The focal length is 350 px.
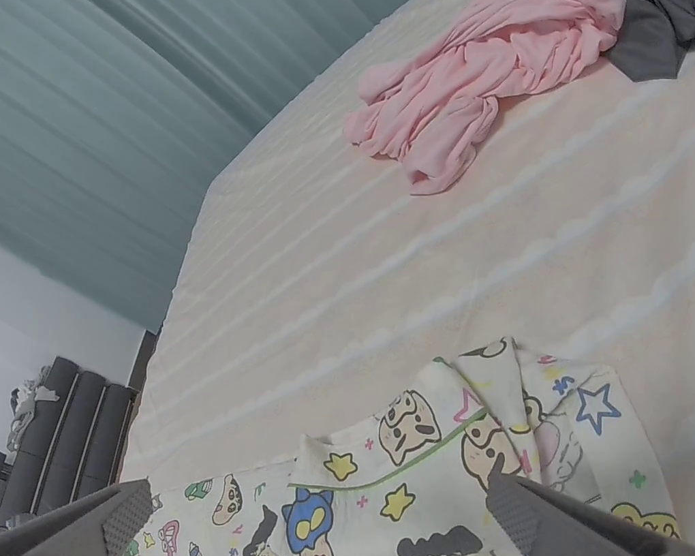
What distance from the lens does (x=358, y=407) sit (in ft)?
0.870

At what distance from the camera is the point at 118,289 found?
77.57 inches

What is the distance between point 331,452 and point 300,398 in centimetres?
9.0

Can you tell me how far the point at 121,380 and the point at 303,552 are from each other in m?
2.220

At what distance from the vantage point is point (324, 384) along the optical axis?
30.4 cm

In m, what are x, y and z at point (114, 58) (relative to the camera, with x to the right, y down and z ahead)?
(-0.955, -0.955, 1.173)

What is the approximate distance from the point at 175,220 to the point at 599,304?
1.942 m

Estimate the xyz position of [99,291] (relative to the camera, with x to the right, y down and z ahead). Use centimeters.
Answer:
(-157.6, 6.1, 192.8)

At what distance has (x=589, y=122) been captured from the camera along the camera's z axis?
0.267 m

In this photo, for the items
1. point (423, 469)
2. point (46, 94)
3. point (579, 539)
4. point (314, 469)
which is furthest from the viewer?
point (46, 94)

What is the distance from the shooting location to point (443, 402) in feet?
0.595

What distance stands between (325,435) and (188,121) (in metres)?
1.593

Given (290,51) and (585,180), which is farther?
(290,51)

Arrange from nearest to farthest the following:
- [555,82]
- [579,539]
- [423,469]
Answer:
[579,539], [423,469], [555,82]

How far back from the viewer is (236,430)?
0.349 metres

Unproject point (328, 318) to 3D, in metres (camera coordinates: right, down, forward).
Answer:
(-0.019, 0.041, 0.355)

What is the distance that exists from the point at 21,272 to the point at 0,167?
2.151 feet

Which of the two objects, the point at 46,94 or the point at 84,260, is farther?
the point at 84,260

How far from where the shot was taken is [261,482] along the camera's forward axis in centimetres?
26.2

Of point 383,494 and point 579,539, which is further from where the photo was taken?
point 383,494

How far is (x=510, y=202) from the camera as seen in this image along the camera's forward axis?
0.282 metres

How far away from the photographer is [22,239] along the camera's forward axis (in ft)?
5.184

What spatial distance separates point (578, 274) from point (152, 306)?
2.396m
